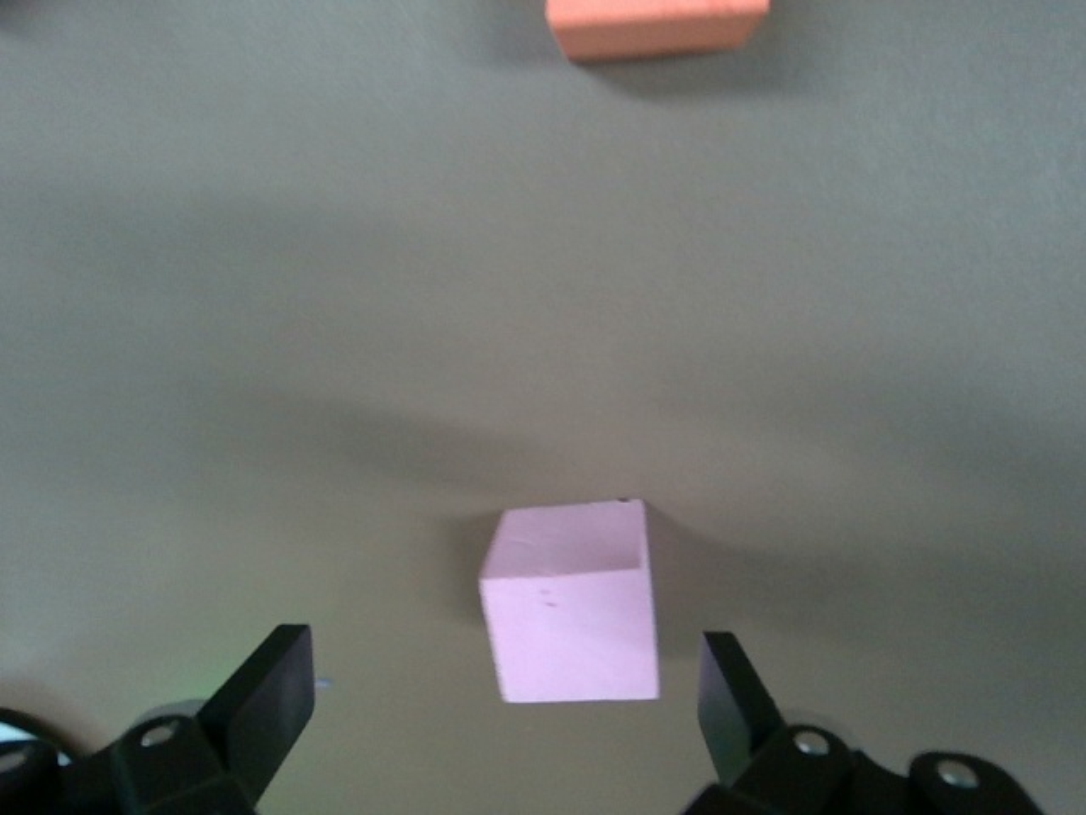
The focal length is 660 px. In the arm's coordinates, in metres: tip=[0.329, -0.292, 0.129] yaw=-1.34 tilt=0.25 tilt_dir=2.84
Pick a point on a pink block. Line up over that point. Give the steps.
Pink block: at (564, 581)
Going straight down, the gripper lands at: (565, 461)
Offset right in the image ≈ 0.005 m
Offset up in the image ≈ -0.025 m
Image right, in the arm's axes = (cos(yaw), sin(yaw)) = (cos(-1.34), sin(-1.34)) = (0.229, -0.973)
Image up, in the arm's axes = (-sin(yaw), cos(yaw)) = (0.973, 0.229)
Move = offset right * image right + offset up * image up = 0.005 * (0.229, -0.973) + (-0.025) * (0.973, 0.229) = (-0.023, -0.011) m
Goal = tip + move = (0.329, -0.292) + (-0.023, -0.011) = (0.306, -0.303) m
Distance to move = sqrt((-0.023)^2 + (-0.011)^2) = 0.025 m
Lined up before moving (within 0.02 m)? 0.025 >= 0.02, so no
